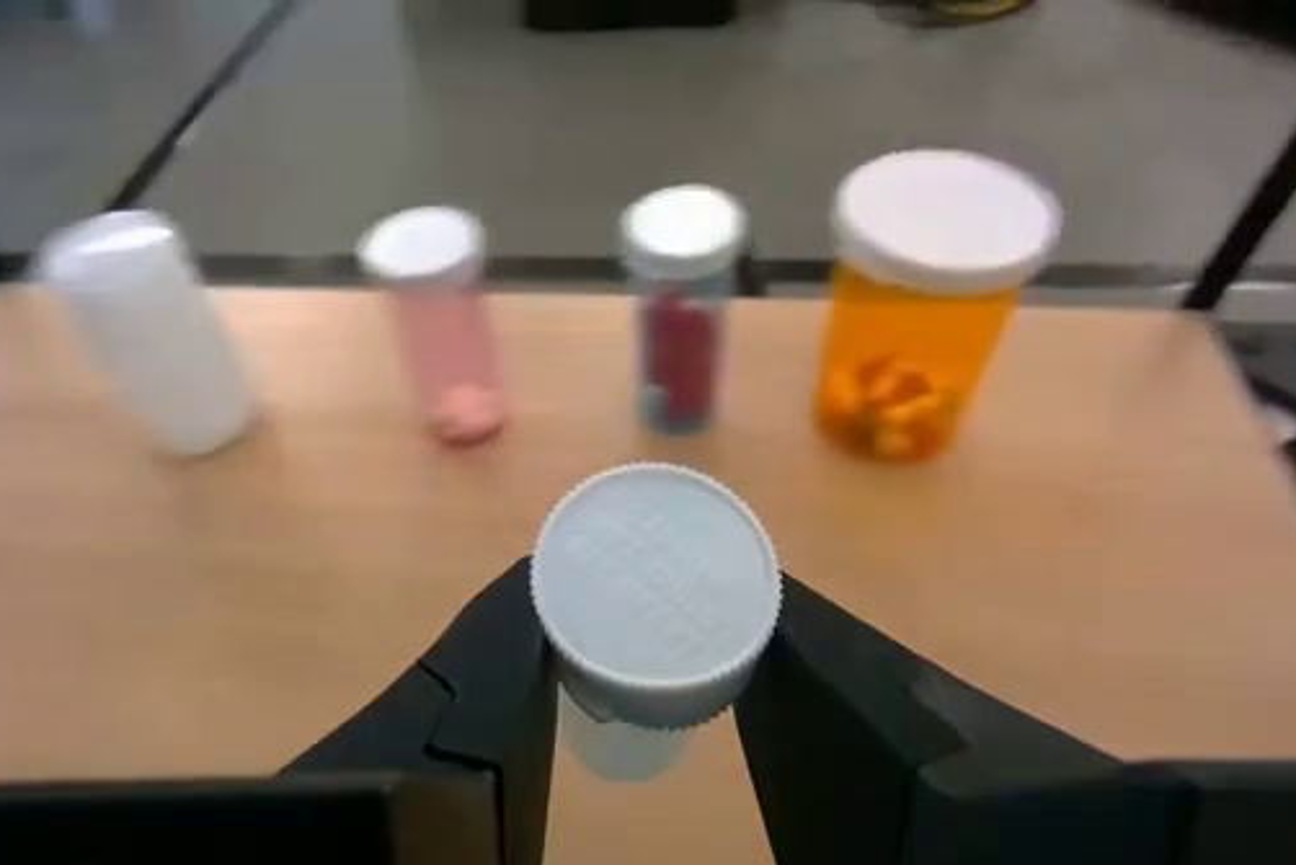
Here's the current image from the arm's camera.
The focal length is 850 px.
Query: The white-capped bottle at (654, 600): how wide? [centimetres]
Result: 2.5
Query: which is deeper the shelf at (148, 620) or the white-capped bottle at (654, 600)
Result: shelf
